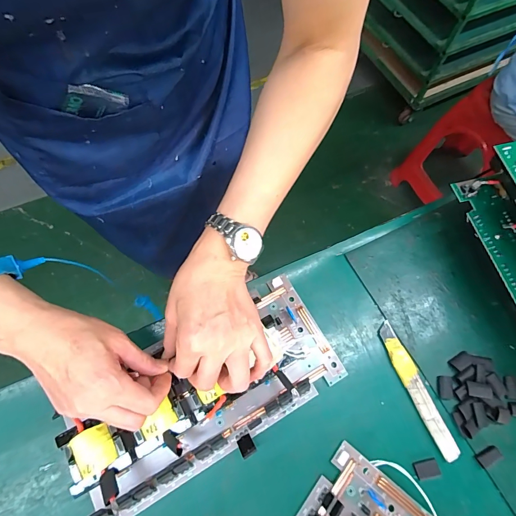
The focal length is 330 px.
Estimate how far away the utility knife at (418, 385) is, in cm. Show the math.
Edge pixels: (382, 324), (455, 460)
Actual size across the line of sight ~ 17.5 cm
Apparent size = sqrt((455 - 382)**2 + (460 - 324)**2) = 154 px
Distance = focal length * actual size / apparent size = 330 * 17.5 / 154 = 37.5 cm
